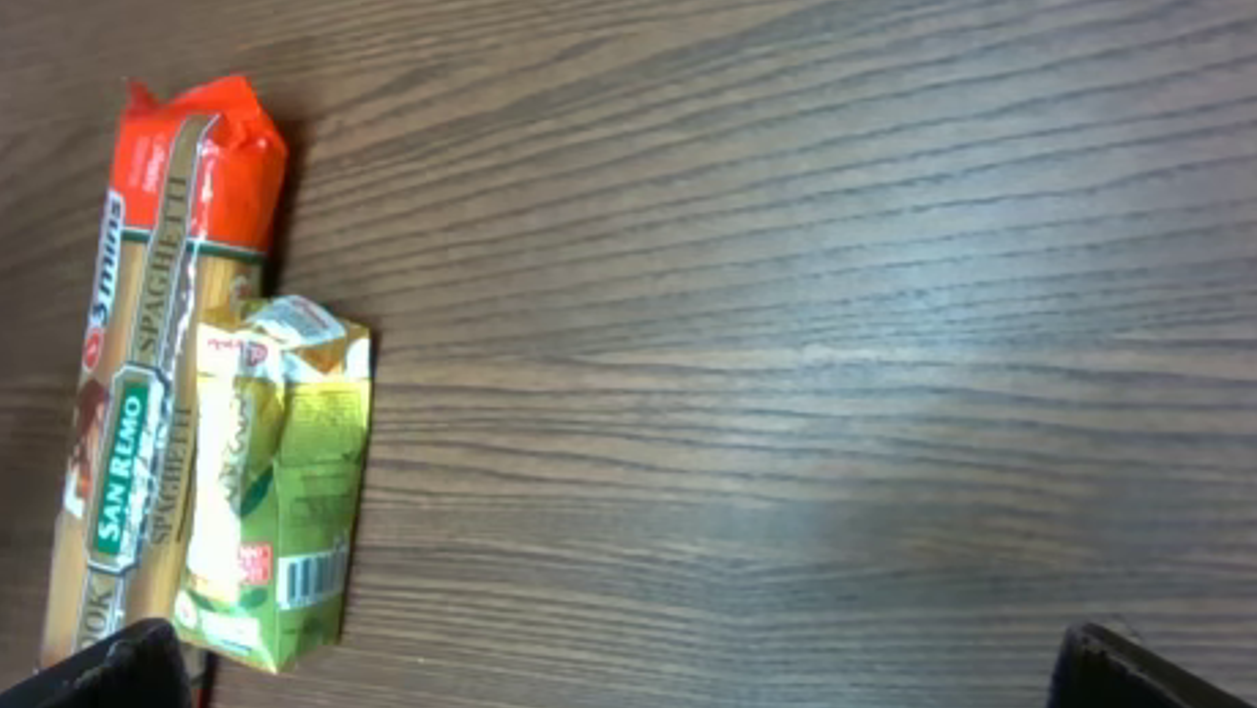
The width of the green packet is 6.1 cm.
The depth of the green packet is 32.9 cm.
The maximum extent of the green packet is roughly 13.6 cm.
